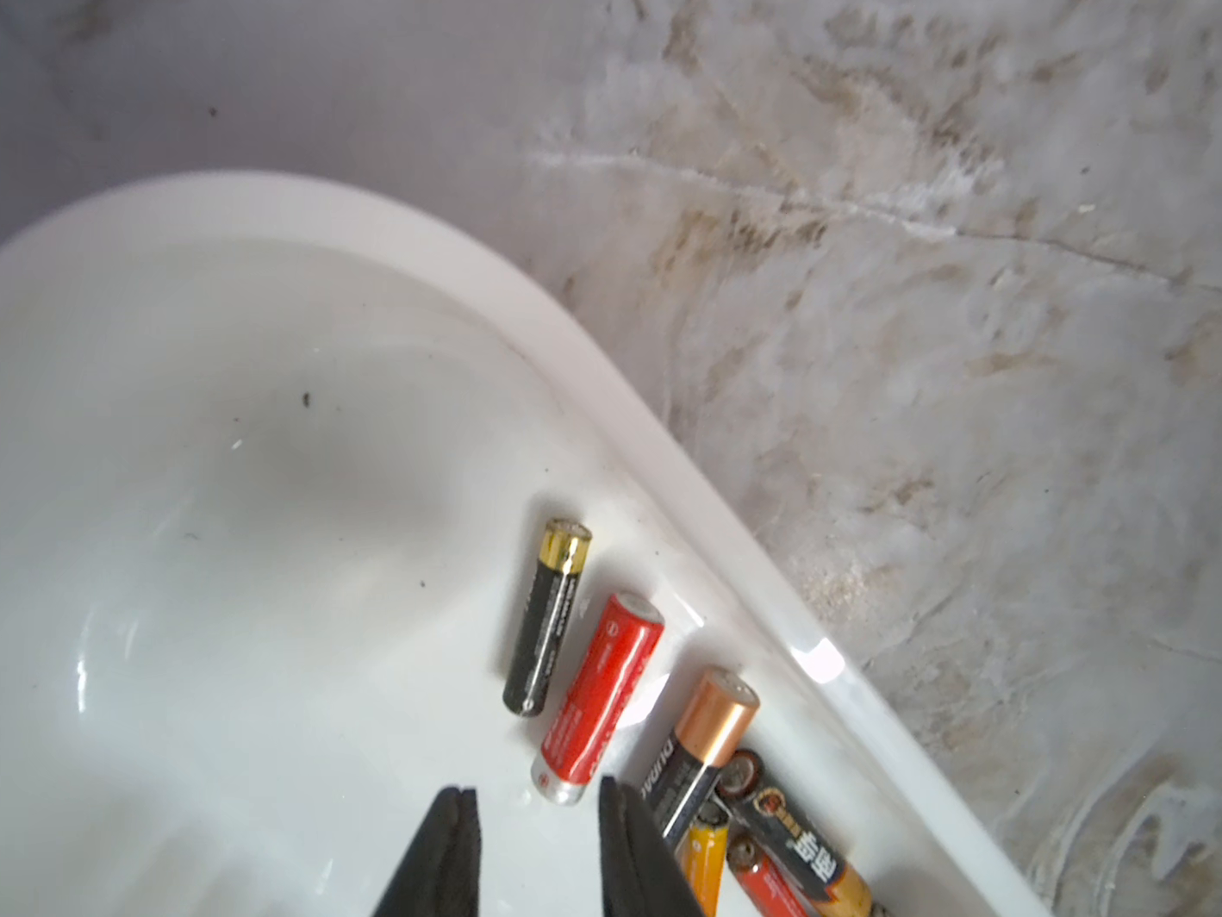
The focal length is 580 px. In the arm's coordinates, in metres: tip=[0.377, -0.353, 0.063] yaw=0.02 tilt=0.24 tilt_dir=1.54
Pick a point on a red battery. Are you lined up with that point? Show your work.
Red battery: pixel (597, 695)
Where the gripper would land: (541, 671)
Gap right in the image: about 0.013 m
Gap up in the image: about -0.004 m
Image right, in the arm's axes = (cos(yaw), sin(yaw)) = (cos(0.02), sin(0.02)) = (1.000, 0.020)
Image up, in the arm's axes = (-sin(yaw), cos(yaw)) = (-0.020, 1.000)
Move = gap right * image right + gap up * image up = 0.013 * (1.000, 0.020) + (-0.004) * (-0.020, 1.000) = (0.013, -0.004) m
Target = tip + move = (0.377, -0.353) + (0.013, -0.004) = (0.390, -0.357) m
Distance to move = sqrt(0.013^2 + (-0.004)^2) = 0.014 m
Lined up (within 0.02 m)? 0.014 < 0.02, so yes
